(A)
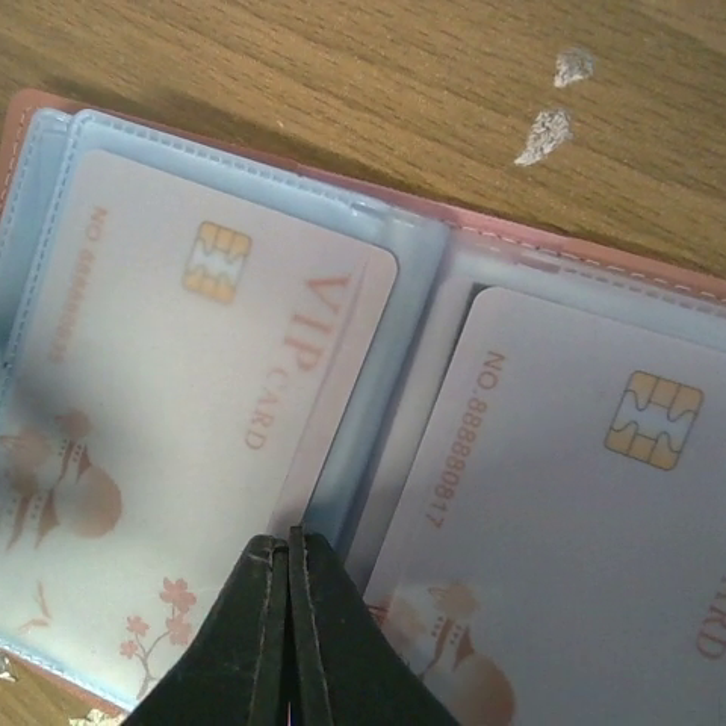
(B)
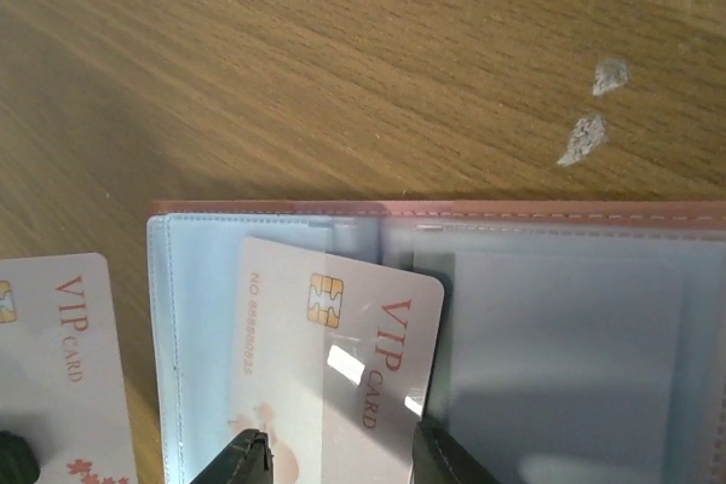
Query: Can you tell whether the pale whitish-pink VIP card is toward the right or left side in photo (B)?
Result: Left
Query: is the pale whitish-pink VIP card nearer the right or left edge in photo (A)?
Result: Left
